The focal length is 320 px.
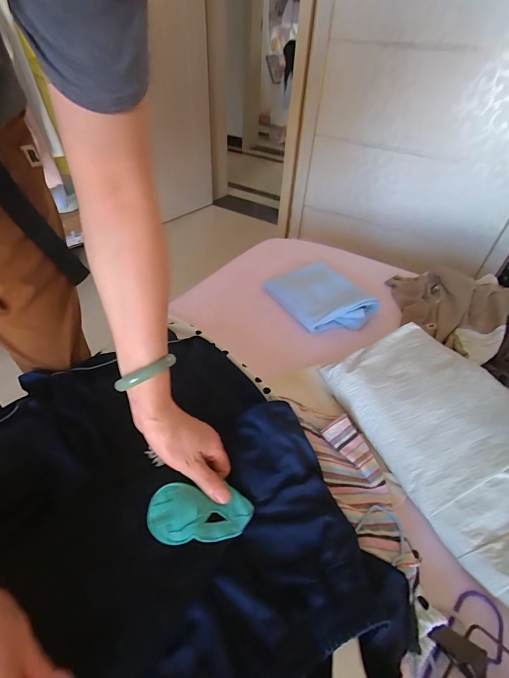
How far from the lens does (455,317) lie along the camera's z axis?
2.138ft

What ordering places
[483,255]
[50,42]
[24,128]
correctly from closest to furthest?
1. [50,42]
2. [24,128]
3. [483,255]

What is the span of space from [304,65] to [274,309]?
0.862m

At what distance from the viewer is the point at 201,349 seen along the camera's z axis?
528mm

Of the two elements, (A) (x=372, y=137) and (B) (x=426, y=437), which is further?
(A) (x=372, y=137)

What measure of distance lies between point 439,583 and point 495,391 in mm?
249

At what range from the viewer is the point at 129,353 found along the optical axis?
0.333 m

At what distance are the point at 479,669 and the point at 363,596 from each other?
0.112 meters

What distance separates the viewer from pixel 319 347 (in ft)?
2.064

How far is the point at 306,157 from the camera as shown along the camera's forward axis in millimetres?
1180

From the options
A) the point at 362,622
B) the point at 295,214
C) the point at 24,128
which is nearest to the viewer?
the point at 362,622

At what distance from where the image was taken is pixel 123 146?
276mm

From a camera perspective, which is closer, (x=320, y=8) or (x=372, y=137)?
(x=320, y=8)

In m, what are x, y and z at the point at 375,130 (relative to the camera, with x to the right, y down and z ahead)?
(0.399, -0.688, 1.071)

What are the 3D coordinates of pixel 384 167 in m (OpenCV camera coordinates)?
(0.444, -0.585, 1.107)

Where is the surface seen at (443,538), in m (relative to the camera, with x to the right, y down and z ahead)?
(0.211, 0.222, 0.362)

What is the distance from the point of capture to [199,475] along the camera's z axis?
348mm

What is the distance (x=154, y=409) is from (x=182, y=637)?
0.196m

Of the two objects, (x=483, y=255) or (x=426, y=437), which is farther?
(x=483, y=255)

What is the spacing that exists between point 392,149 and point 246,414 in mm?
1073

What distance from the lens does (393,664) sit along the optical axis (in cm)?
26.9

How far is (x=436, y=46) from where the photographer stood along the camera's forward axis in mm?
888

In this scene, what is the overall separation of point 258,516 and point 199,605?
9.7cm
